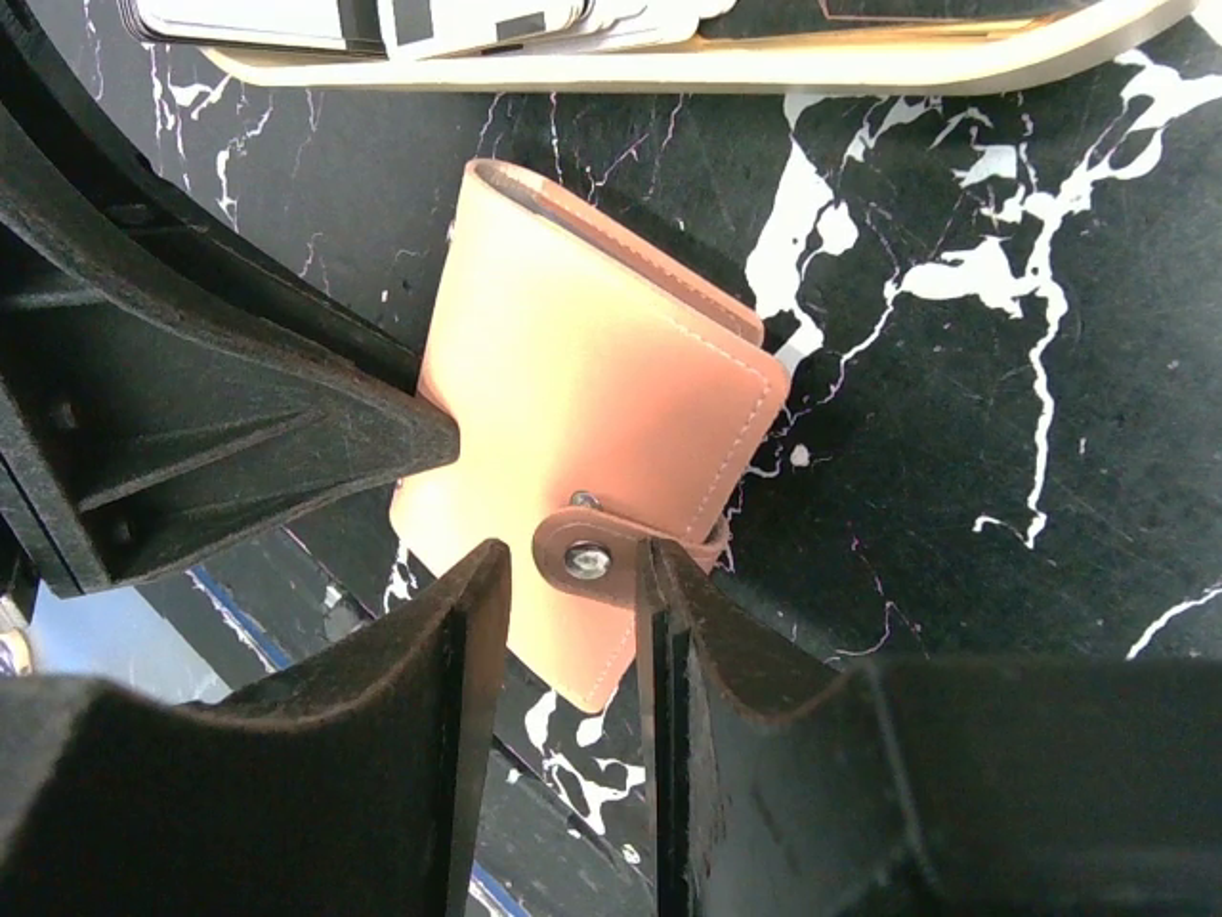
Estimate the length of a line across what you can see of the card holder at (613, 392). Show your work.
True size ~ 8.0 cm
Opposite edges: (426, 353), (722, 546)
Size in pixels = sqrt((722 - 426)**2 + (546 - 353)**2) = 353 px
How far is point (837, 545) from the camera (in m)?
0.151
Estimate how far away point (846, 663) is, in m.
0.159
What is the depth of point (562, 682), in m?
0.184
